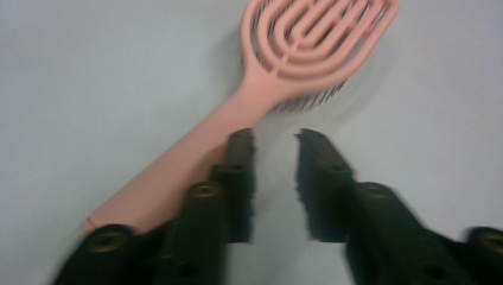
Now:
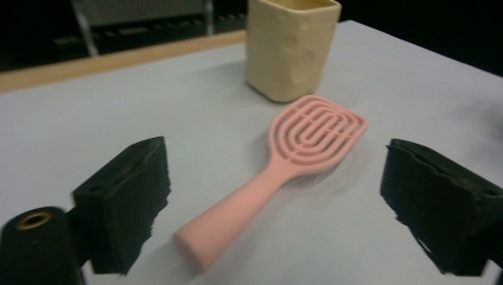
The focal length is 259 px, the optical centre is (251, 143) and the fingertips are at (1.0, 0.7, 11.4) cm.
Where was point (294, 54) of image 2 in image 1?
out of view
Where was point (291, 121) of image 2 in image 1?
[278, 5]
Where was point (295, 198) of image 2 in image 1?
[286, 130]
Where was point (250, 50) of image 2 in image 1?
out of view
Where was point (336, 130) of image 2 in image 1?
[348, 19]
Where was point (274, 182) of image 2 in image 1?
[253, 109]
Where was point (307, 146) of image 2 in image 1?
[304, 48]
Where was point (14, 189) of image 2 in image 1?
out of view
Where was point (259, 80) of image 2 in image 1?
out of view
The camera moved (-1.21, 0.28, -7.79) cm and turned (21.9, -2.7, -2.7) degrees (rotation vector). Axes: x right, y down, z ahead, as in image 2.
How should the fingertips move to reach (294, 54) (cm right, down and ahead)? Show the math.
Match in image 1: out of view, so can't triangulate
Depth by eye ≈ 27.5 cm
Right of the camera = (x - centre x) · depth / focal length = (294 - 251) · 27.5 / 259 = 4.6 cm
Down from the camera = (y - centre y) · depth / focal length = (54 - 143) · 27.5 / 259 = -9.4 cm
Offset = (right, down, depth) - fingertips = (4.6, -9.4, 27.5) - (1.0, 0.7, 11.4) = (3.6, -10.1, 16.1) cm
Is that point where the fingertips would close? no
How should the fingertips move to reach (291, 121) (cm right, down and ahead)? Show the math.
Match in image 1: (278, 5)
Lens distortion: small
With the camera's turn undone = (278, 5) rotated by (-21.9, 2.7, 2.7) degrees = (290, 116)
Shift in y = 116 - 121 = -5 px, too small to triangulate
Depth by eye ≈ 24.6 cm
Right of the camera = (x - centre x) · depth / focal length = (291 - 251) · 24.6 / 259 = 3.8 cm
Down from the camera = (y - centre y) · depth / focal length = (121 - 143) · 24.6 / 259 = -2.1 cm
Offset = (right, down, depth) - fingertips = (3.8, -2.1, 24.6) - (1.0, 0.7, 11.4) = (2.8, -2.8, 13.2) cm
Is that point where the fingertips would close? no
